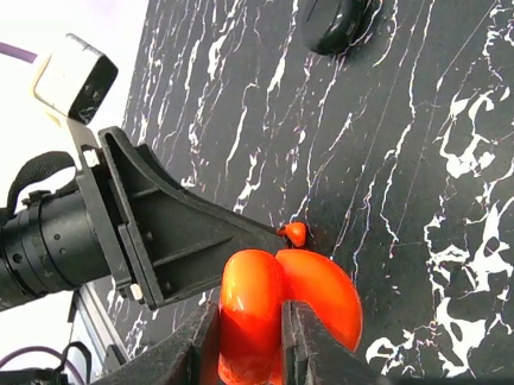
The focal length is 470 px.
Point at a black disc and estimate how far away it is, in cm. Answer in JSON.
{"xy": [336, 12], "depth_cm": 28.7}
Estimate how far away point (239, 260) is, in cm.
15.1
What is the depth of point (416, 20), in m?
0.261
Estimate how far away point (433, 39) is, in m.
0.250
